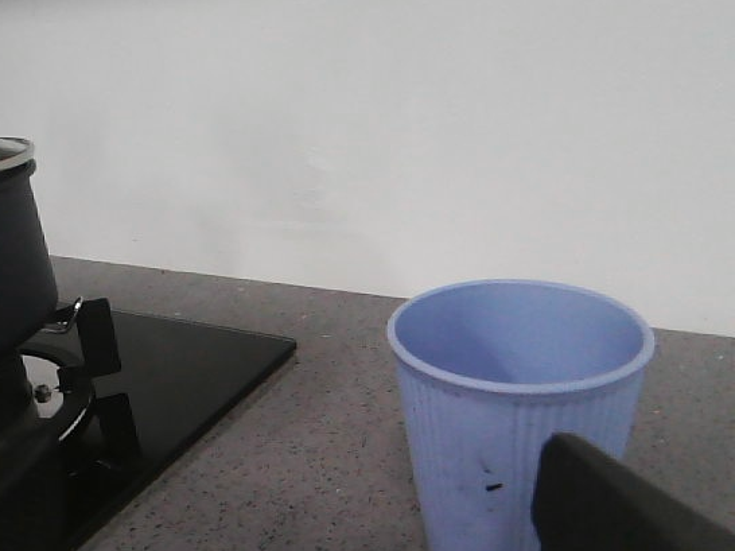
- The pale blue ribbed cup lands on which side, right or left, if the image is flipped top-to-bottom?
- Right.
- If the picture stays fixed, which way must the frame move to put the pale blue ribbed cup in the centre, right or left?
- Right.
